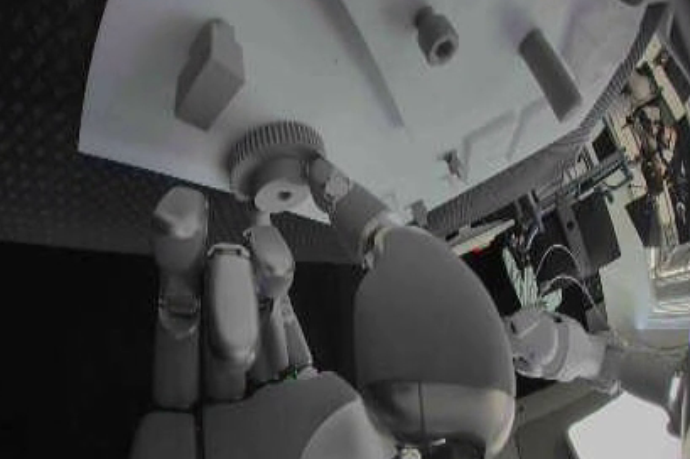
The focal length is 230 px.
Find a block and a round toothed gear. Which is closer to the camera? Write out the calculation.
Block: at (208, 73), depth ≈ 5.1 cm
Round toothed gear: at (275, 166), depth ≈ 11.7 cm
Compare the depths: 5.1 < 11.7
Answer: block
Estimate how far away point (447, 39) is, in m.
0.056
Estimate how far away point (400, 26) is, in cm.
6.9
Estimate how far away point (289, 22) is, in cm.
6.8
